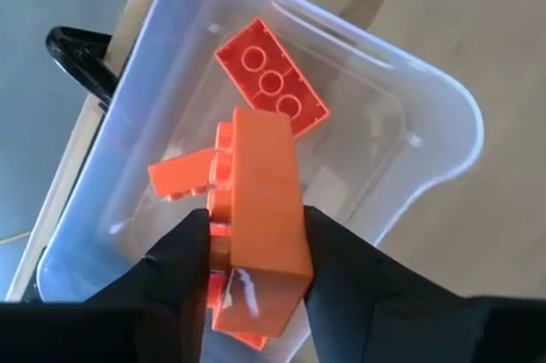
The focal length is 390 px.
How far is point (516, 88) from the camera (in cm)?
19.4
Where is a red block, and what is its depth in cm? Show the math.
Location: (265, 74)
Edge pixels: (236, 36), (307, 130)
Span in pixels = √((307 − 236)² + (130 − 36)²) = 118 px
Actual span ≈ 6.4 cm
Distance = focal length × actual span ÷ span in pixels = 390 × 6.4 ÷ 118 = 21.2 cm
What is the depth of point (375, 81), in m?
0.214
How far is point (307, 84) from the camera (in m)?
0.199
